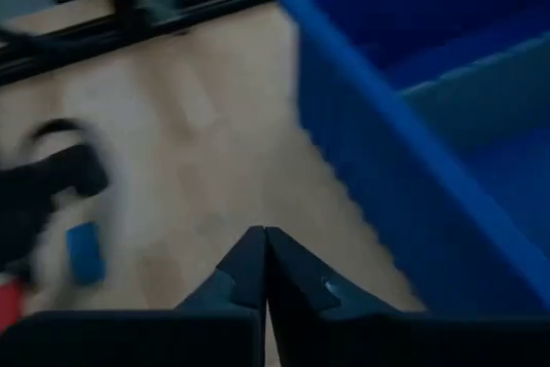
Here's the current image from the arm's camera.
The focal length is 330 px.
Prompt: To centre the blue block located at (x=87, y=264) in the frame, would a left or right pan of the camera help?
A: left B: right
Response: A: left

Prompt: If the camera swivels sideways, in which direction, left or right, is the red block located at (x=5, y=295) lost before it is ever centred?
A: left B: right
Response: B: right

